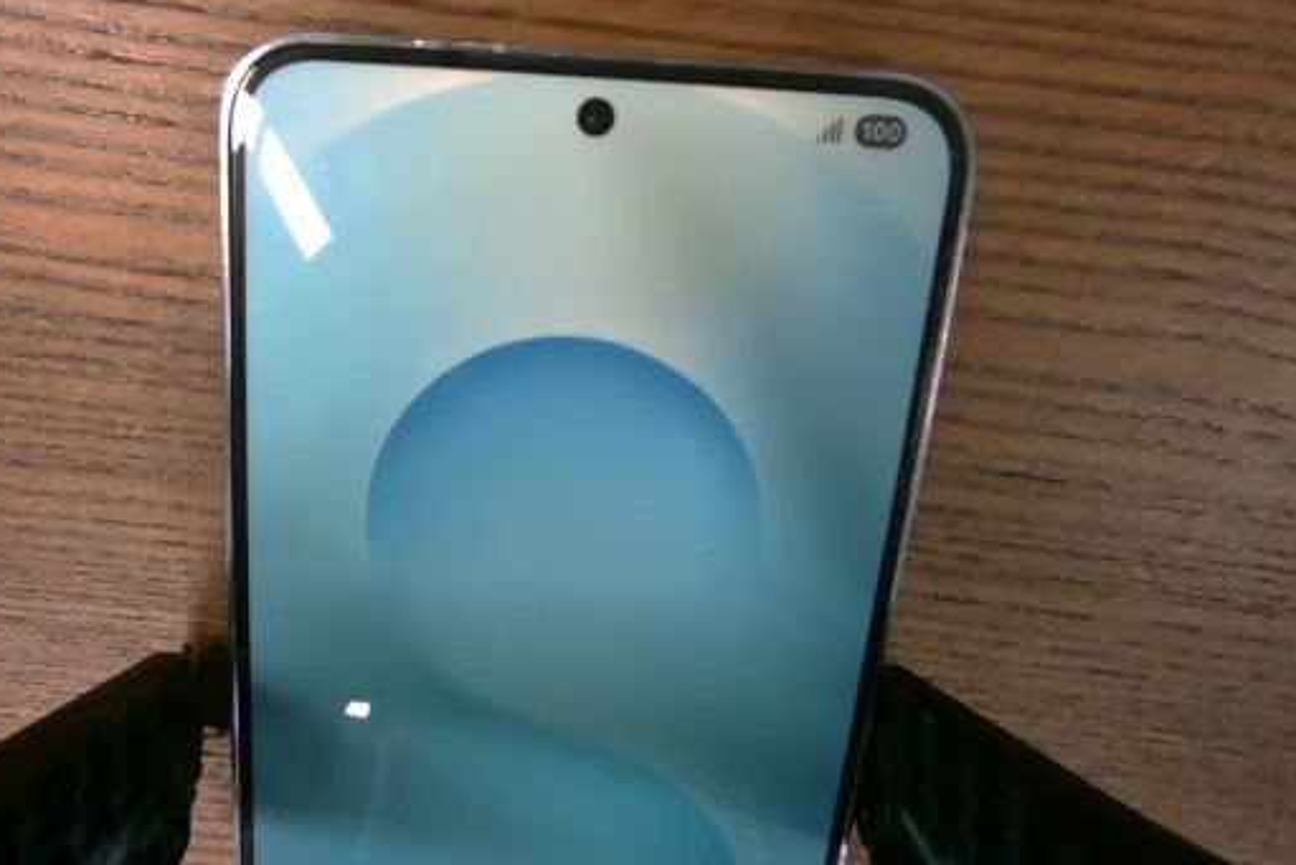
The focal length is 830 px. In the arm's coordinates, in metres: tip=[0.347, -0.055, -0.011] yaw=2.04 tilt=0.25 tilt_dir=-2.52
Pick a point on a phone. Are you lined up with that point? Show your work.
Phone: at (592, 265)
Spot straight below the gripper: (526, 701)
Gap right in the image ~ 0.006 m
Gap up in the image ~ 0.050 m
Image right, in the arm's axes = (cos(yaw), sin(yaw)) = (cos(2.04), sin(2.04)) = (-0.452, 0.892)
Image up, in the arm's axes = (-sin(yaw), cos(yaw)) = (-0.892, -0.452)
Move = gap right * image right + gap up * image up = 0.006 * (-0.452, 0.892) + 0.050 * (-0.892, -0.452) = (-0.047, -0.017) m
New position = tip + move = (0.347, -0.055) + (-0.047, -0.017) = (0.300, -0.072) m
Length of the move = sqrt((-0.047)**2 + (-0.017)**2) = 0.050 m
Lined up (within 0.02 m)? 0.050 >= 0.02, so no
